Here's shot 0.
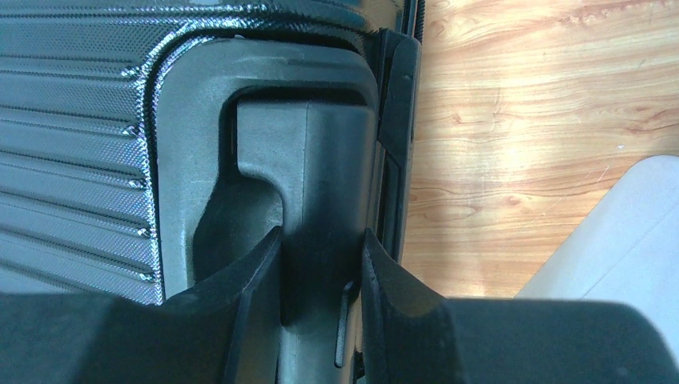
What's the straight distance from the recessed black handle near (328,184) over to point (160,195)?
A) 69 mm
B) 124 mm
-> A
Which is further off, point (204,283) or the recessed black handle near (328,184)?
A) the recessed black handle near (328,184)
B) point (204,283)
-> A
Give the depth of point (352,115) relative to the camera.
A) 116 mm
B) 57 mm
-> A
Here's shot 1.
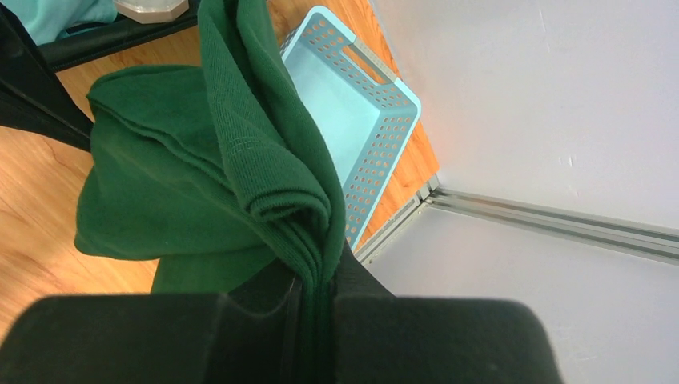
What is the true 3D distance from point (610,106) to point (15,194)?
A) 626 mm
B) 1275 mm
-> A
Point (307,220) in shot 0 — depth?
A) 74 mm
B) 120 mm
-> B
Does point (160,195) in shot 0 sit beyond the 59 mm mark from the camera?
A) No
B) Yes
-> B
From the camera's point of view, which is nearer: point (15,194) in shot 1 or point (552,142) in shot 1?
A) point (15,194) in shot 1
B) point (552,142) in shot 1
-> A
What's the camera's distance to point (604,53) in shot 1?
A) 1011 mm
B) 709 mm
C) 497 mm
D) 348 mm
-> D
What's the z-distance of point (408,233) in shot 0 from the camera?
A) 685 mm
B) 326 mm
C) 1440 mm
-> B
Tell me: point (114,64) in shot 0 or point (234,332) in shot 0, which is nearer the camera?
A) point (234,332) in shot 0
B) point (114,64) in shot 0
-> A
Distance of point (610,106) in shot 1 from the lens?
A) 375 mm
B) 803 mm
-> A
